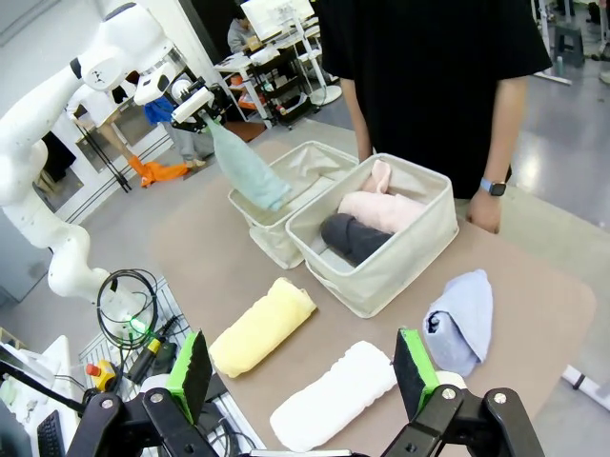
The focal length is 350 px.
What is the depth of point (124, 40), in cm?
47.7
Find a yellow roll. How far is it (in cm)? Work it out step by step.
Location: (262, 325)
Opposite edges: (244, 312), (277, 346)
Size in pixels = √((277 - 244)² + (346 - 312)²) = 47 px
Physical size ≈ 9.1 cm
Distance from the camera = focal length × physical size / size in pixels = 350 × 9.1 / 47 = 67.8 cm
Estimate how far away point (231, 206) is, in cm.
106.5
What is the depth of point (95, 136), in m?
3.596
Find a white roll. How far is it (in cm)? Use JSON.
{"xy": [333, 394], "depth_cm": 49.2}
